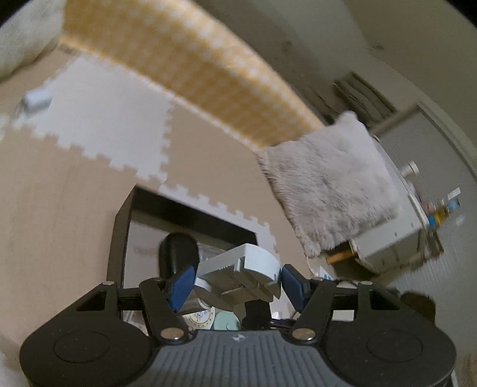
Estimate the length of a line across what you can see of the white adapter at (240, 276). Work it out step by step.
Real size ≈ 5.1 cm
Endpoints: (207, 283), (281, 268)
Size in the image = √((281 − 207)² + (283 − 268)²) = 76 px
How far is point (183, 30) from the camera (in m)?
0.331
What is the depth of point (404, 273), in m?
1.080
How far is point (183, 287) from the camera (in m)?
0.116
